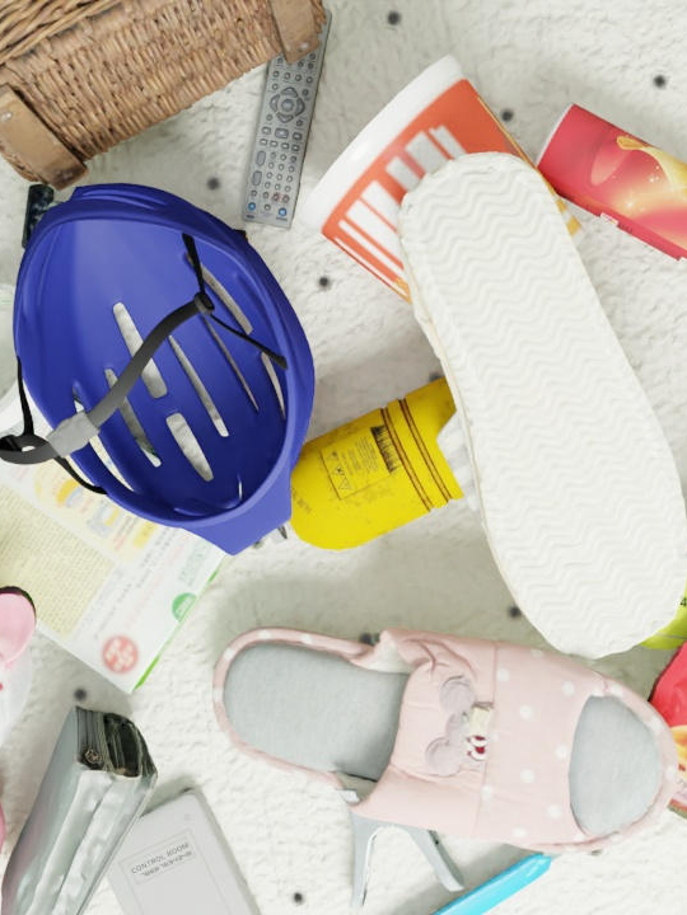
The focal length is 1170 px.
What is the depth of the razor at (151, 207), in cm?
72.3
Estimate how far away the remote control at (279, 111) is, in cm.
71.7
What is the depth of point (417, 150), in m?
0.601
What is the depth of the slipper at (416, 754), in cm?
64.7
